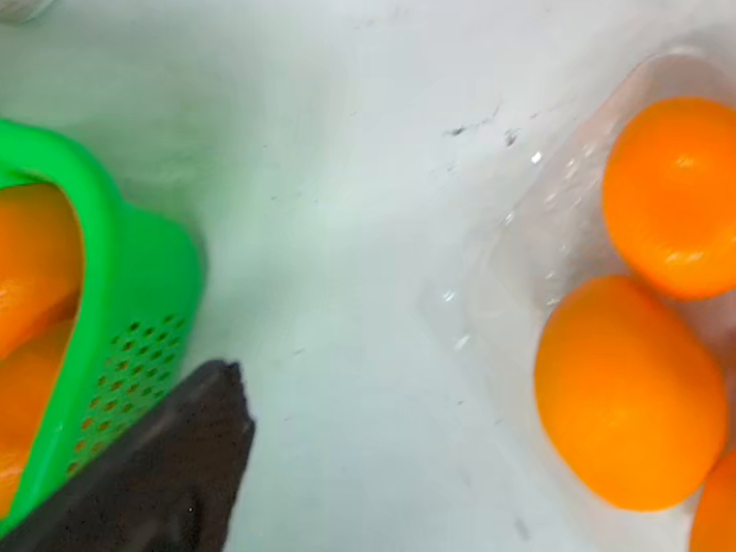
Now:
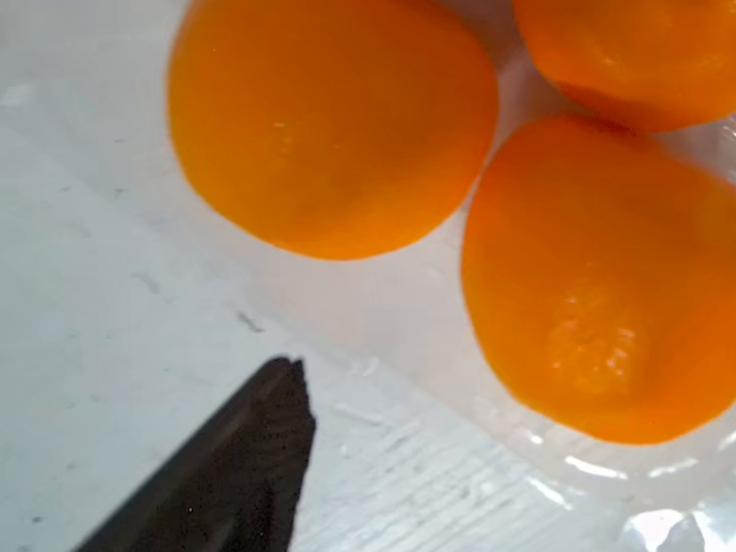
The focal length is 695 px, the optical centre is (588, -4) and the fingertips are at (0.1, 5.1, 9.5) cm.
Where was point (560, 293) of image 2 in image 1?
out of view
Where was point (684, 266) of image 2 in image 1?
out of view
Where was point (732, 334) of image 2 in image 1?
out of view
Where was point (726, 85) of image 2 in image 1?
out of view
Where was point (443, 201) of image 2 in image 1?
[690, 484]
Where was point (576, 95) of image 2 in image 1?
out of view
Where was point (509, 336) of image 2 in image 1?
out of view
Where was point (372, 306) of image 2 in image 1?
[638, 548]
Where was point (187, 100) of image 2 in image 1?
[548, 375]
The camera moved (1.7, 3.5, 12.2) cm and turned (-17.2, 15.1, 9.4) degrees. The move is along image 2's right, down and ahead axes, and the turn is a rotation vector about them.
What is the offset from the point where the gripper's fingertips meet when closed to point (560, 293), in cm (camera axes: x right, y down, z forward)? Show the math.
Same point in image 1: out of view, so can't triangulate
Depth ≈ 14.0 cm
Right of the camera ≈ -0.5 cm
Down from the camera ≈ 5.6 cm
Offset = (right, down, depth) - fingertips = (-0.5, 5.6, 14.0) - (0.1, 5.1, 9.5) = (-0.6, 0.5, 4.5) cm
Between the fingers? no
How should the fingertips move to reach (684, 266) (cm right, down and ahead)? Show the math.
Same point in image 1: out of view, so can't triangulate
Depth ≈ 14.2 cm
Right of the camera ≈ 2.0 cm
Down from the camera ≈ 5.1 cm
Offset = (right, down, depth) - fingertips = (2.0, 5.1, 14.2) - (0.1, 5.1, 9.5) = (1.9, 0.0, 4.7) cm
Between the fingers? no
